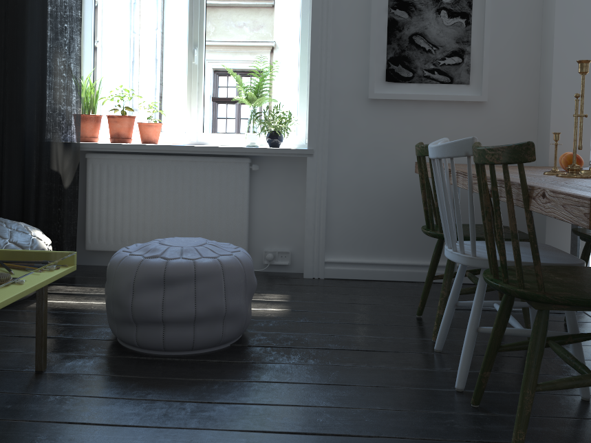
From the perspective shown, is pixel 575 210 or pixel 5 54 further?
pixel 5 54

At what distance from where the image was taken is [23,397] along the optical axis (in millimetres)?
1924

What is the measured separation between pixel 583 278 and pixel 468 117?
1940mm

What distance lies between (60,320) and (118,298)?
0.56m

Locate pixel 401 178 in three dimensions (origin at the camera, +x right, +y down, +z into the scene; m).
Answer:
(0.63, -0.26, 3.58)

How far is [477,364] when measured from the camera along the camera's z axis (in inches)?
90.9

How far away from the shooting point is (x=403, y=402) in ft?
6.44

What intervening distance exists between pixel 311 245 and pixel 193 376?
1.60 m

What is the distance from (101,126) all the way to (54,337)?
2000 mm

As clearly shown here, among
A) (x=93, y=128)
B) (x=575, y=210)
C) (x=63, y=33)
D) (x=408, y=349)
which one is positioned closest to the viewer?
(x=575, y=210)

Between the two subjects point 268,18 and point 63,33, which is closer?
point 63,33

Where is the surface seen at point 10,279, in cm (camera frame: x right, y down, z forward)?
(-375, 76, 810)

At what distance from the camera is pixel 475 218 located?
11.8 feet

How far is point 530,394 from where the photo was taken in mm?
1586

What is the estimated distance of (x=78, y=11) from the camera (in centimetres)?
343

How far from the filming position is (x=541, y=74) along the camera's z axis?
344 cm

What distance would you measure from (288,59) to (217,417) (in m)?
2.73

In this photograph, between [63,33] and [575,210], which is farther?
[63,33]

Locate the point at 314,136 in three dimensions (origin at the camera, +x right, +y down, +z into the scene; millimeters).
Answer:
(110, -501, 3541)

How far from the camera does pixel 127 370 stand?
7.14 ft

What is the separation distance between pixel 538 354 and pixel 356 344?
99cm

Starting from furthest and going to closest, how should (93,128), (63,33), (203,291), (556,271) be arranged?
(93,128) → (63,33) → (203,291) → (556,271)

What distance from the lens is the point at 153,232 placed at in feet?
12.2
